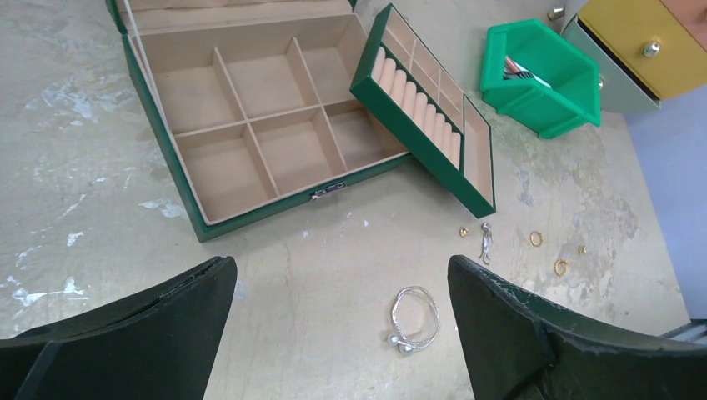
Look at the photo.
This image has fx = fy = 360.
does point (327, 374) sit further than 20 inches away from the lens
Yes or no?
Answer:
no
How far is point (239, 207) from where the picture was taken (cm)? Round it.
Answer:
Close to 34 centimeters.
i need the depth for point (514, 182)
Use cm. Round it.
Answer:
52 centimeters, roughly.
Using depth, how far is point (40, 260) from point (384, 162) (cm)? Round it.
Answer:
Estimated: 29 centimeters.
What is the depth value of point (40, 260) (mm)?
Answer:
It's roughly 268 millimeters from the lens.
